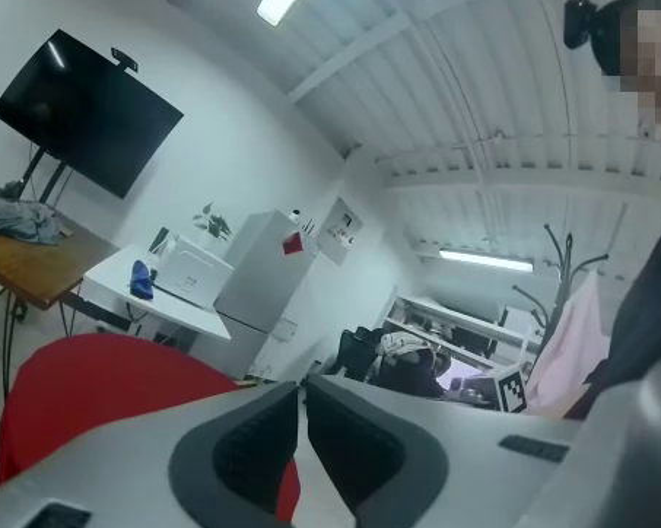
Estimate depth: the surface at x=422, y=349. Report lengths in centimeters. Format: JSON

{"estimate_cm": 143.2}

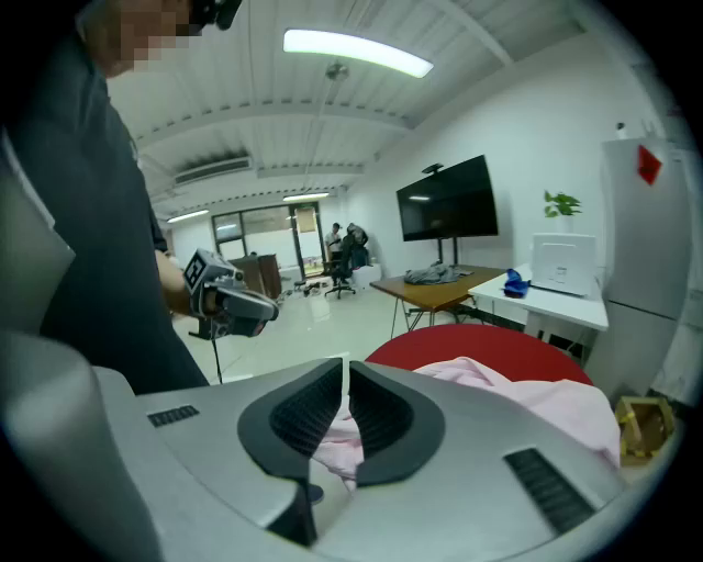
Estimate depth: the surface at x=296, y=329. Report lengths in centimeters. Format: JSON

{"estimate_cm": 214.0}

